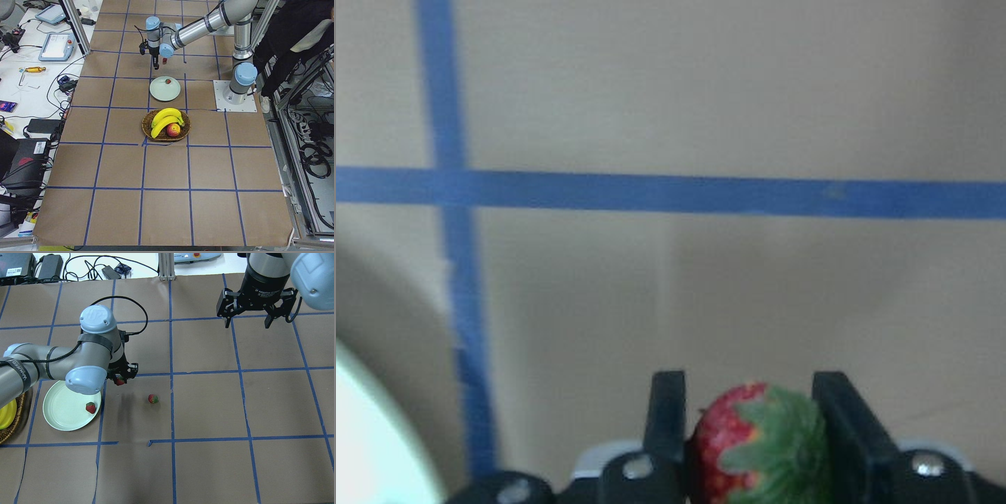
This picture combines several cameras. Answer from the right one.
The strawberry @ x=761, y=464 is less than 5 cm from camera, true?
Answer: nope
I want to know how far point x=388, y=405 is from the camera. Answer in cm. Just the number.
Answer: 18.5
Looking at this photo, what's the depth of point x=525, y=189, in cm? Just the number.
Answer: 18.4
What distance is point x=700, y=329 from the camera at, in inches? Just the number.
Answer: 7.5
